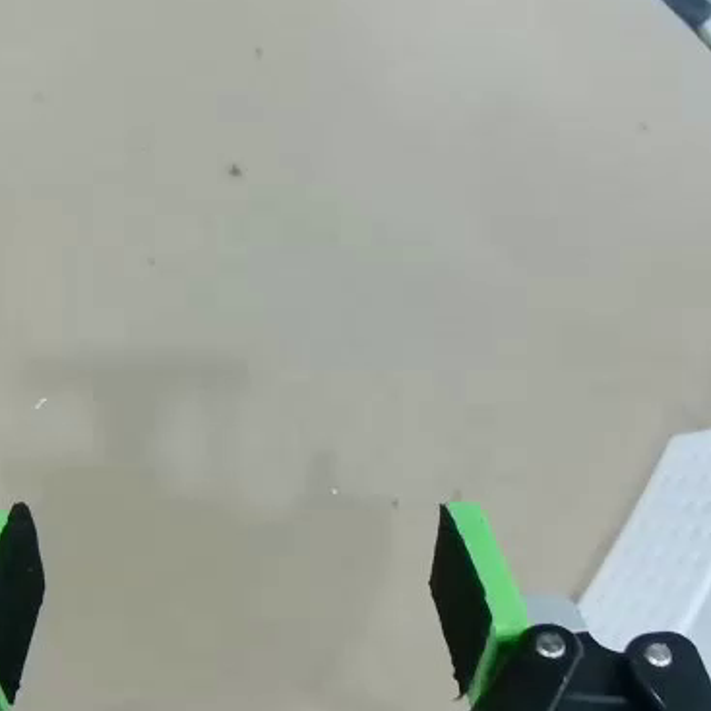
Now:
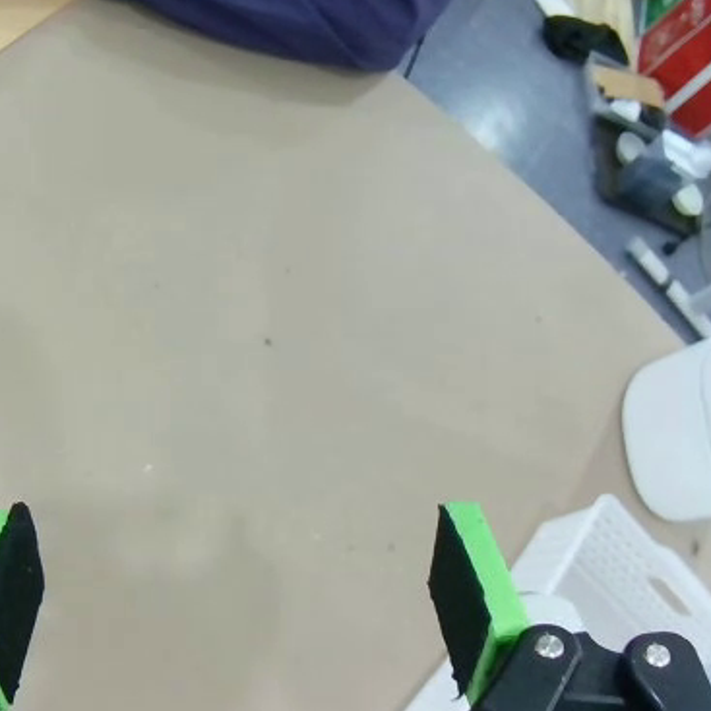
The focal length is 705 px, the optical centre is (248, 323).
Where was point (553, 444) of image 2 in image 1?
[679, 316]
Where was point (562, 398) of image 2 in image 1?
[686, 245]
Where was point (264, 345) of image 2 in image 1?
[229, 177]
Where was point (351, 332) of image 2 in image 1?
[373, 148]
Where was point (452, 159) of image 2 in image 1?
out of view
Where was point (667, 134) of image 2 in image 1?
out of view
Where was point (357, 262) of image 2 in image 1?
[372, 40]
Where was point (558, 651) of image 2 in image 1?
on the gripper
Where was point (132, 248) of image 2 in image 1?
[4, 46]
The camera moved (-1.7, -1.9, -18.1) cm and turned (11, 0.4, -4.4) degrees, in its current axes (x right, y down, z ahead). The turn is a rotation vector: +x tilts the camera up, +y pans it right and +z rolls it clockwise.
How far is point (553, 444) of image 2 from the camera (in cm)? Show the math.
Match in image 1: (679, 316)
Lens distortion: too large to triangulate
Estimated depth ≈ 47.2 cm
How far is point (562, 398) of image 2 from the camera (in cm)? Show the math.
Match in image 1: (686, 245)
Lens distortion: too large to triangulate
Estimated depth ≈ 48.5 cm
